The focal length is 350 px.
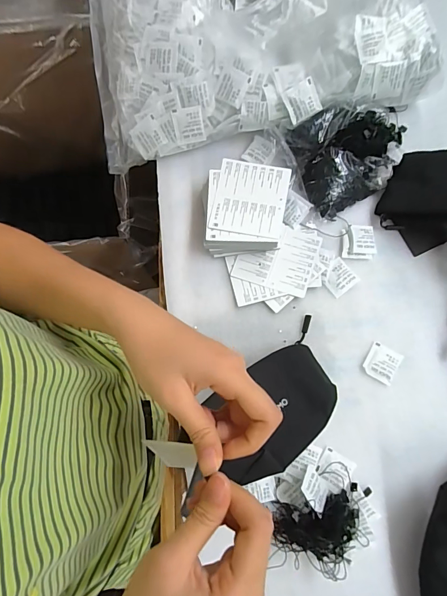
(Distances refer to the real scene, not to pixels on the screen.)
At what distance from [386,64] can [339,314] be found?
1.083ft

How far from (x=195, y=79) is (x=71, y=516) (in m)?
0.508

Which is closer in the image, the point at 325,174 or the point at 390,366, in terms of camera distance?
the point at 390,366

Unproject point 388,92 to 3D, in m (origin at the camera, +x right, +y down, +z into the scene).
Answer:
(0.226, -0.273, 0.503)

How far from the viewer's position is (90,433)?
0.289 meters

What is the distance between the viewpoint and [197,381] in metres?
0.222

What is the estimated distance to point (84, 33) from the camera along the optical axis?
0.813m

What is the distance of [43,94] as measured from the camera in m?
0.923

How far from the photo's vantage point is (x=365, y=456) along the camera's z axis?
40.1 centimetres

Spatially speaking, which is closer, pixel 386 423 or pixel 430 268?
pixel 386 423

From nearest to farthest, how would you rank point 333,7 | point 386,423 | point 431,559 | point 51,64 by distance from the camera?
1. point 431,559
2. point 386,423
3. point 333,7
4. point 51,64

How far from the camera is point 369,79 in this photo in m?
0.488

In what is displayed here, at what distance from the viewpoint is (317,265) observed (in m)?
0.467

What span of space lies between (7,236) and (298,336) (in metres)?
0.329

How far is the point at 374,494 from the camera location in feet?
1.262

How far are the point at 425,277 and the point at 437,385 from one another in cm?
14.3

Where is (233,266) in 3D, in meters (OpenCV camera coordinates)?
(0.015, -0.038, 0.472)

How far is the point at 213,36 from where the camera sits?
496 mm

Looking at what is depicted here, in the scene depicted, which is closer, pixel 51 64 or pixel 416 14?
pixel 416 14

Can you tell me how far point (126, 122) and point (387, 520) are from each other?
0.613 metres

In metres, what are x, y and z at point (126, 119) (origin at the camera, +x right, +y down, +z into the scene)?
(-0.135, -0.244, 0.526)

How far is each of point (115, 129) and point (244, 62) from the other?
0.202 m

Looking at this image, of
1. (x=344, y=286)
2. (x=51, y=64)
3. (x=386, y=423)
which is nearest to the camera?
(x=386, y=423)
